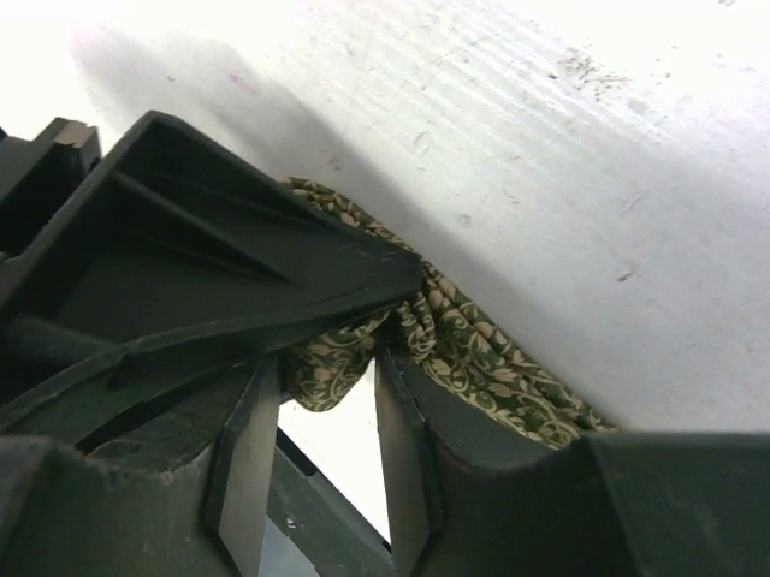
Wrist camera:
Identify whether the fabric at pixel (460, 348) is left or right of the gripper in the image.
right
